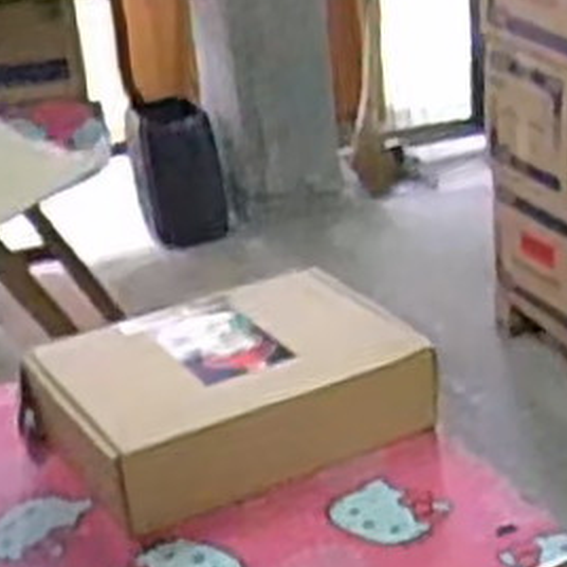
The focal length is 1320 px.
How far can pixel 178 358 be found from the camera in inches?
40.97

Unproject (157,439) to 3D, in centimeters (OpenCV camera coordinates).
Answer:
(-8.8, 11.0, 93.8)

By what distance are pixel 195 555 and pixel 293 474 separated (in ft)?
0.35

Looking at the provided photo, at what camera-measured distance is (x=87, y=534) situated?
3.193ft

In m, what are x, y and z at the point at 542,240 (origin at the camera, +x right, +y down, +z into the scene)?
(0.544, -0.092, 2.738)

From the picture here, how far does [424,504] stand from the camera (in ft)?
3.14

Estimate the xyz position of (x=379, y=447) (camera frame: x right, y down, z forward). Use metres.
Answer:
(0.075, 0.129, 1.027)

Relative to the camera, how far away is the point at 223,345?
1.05 meters

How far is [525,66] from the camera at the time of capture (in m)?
2.63

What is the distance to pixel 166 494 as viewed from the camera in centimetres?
93.9

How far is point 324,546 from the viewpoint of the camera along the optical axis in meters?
0.93

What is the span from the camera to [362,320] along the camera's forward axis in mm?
1075

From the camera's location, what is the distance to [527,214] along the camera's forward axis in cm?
276.1
